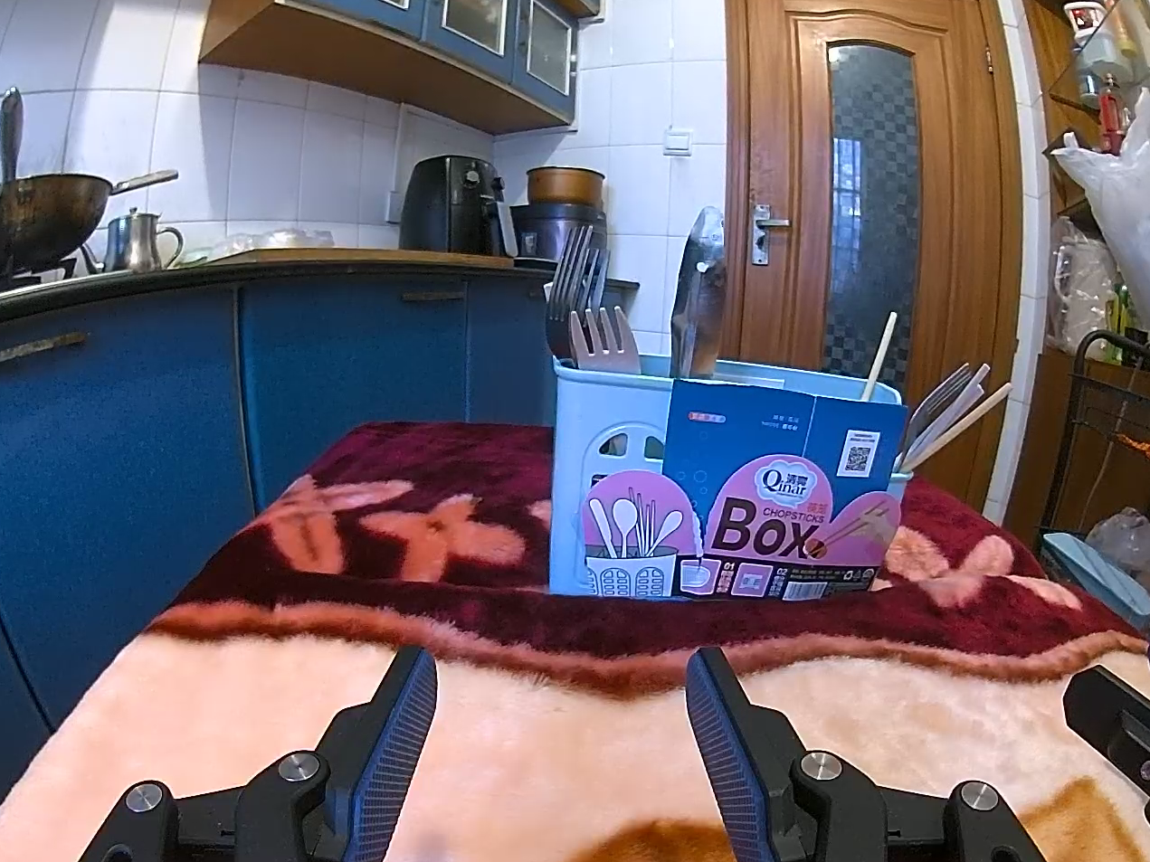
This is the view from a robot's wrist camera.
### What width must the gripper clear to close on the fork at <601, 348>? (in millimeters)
25 millimeters

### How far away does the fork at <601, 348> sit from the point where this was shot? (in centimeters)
22.2 centimeters

